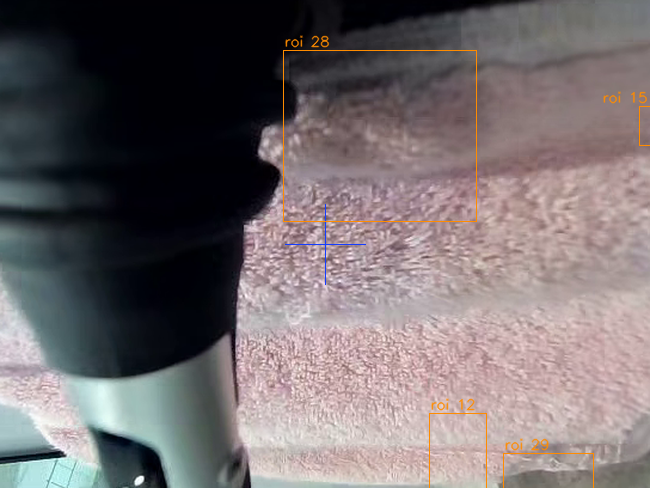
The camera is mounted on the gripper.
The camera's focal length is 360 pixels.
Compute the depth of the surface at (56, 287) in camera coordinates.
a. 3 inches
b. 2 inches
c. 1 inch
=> a.
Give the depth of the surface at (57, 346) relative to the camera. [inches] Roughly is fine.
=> 4 inches
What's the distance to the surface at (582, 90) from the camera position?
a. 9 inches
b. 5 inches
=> b.
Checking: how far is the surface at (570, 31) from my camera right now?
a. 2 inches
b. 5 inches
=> b.
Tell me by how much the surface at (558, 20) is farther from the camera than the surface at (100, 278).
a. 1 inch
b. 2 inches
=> b.
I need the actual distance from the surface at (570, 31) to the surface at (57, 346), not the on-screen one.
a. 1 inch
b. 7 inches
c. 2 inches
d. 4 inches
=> b.
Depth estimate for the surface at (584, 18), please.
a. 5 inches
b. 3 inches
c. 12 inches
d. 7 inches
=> a.
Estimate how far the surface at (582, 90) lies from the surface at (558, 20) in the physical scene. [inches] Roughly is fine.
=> 1 inch
